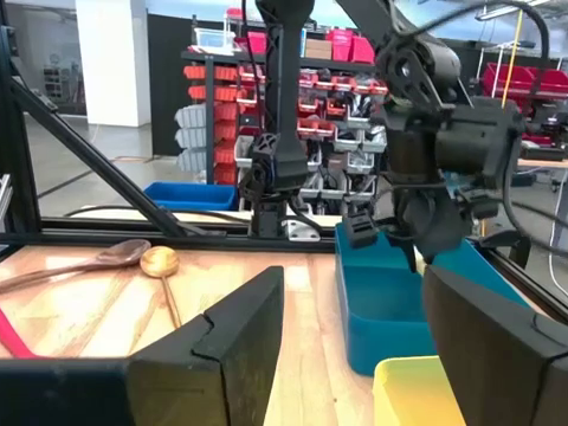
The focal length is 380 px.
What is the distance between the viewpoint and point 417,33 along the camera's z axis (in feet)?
1.193

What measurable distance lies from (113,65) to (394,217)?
500.6cm

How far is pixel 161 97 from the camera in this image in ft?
12.987

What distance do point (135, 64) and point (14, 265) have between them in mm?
4673

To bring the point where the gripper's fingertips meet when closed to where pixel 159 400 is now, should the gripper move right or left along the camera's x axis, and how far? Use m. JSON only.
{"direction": "left", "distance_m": 0.033}

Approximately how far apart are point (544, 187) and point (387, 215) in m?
4.379

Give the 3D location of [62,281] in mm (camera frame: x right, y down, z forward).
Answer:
(-278, 86, 501)

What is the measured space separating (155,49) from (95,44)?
1.210m

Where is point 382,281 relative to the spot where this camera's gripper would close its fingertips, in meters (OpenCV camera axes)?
(0.123, 0.078, 0.428)

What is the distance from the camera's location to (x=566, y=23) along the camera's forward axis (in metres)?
4.256

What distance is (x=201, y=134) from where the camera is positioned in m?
2.629

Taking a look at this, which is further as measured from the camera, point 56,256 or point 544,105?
point 544,105

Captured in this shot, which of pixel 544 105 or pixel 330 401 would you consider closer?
pixel 330 401

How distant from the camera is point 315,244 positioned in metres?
0.611

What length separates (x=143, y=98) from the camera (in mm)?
4843

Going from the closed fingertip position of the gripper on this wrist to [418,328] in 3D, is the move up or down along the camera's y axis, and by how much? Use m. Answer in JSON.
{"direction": "down", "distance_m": 0.084}

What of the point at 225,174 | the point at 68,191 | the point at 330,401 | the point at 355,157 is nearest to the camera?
the point at 330,401

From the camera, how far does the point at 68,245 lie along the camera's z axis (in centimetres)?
59.5

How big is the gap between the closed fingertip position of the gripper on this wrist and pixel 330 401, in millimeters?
264

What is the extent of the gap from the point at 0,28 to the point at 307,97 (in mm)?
1770

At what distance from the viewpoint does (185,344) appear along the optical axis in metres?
0.063

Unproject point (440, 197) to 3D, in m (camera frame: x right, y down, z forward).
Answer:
(0.165, -0.017, 0.388)

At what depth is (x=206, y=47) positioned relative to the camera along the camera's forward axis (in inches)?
96.55

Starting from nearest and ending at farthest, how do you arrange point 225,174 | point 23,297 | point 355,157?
point 23,297
point 355,157
point 225,174

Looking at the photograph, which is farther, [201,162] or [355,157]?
[201,162]

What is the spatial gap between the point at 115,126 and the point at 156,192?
308.2cm

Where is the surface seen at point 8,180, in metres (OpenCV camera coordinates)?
(-0.379, -0.045, 0.557)
